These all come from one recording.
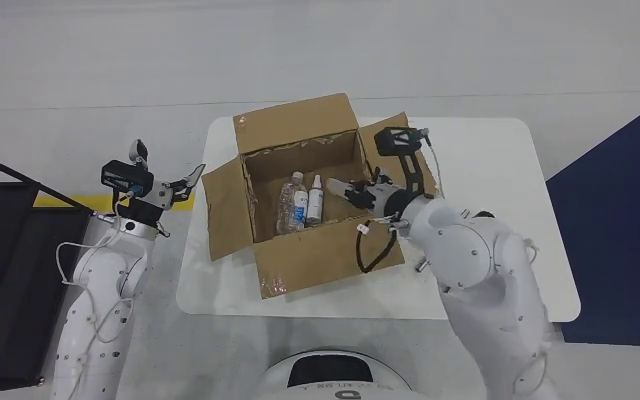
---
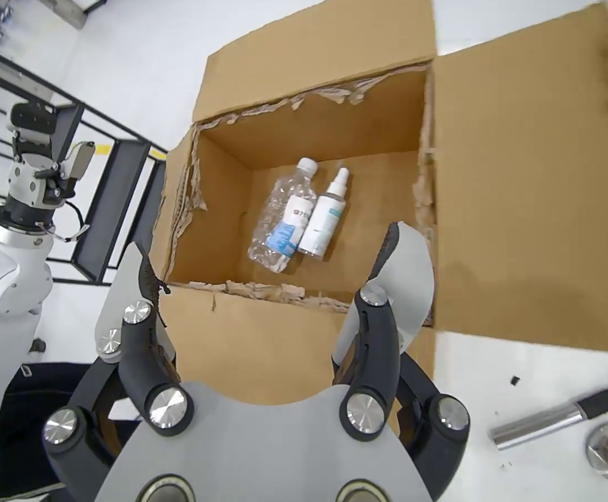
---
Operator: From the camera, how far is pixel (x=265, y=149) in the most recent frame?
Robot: 41.5 cm
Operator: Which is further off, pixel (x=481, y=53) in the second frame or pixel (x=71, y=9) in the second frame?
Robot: pixel (x=71, y=9) in the second frame
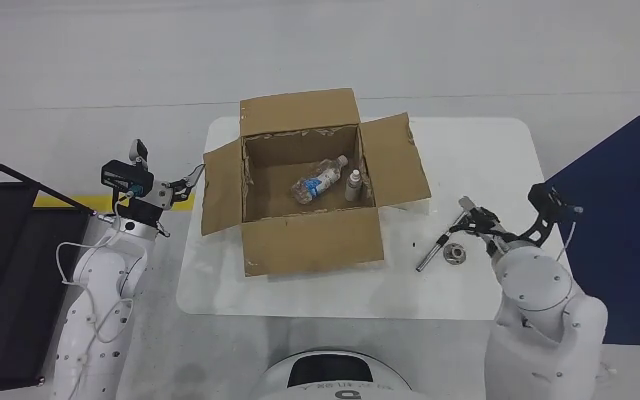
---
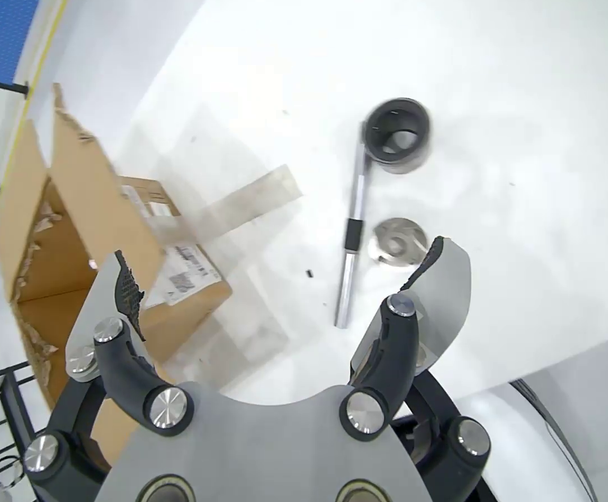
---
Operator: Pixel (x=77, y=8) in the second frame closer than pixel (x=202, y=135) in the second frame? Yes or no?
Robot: no
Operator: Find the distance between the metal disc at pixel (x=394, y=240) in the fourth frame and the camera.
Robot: 27.3 cm
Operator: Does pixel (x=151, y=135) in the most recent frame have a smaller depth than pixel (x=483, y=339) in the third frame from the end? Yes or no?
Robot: no
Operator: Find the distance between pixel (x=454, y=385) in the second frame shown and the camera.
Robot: 33.1 cm
